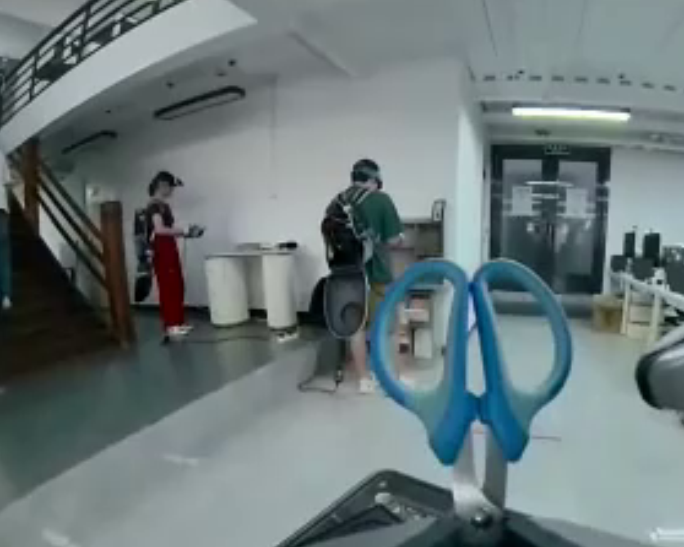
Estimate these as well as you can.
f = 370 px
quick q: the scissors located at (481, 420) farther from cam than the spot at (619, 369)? No.
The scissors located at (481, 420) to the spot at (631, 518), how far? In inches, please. 65.9 inches.
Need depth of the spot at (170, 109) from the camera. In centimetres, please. 388.7 centimetres.
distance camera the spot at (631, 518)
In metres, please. 0.973 metres.
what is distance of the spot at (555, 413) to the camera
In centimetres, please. 197.4 centimetres.
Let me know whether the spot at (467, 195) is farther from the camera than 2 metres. Yes.
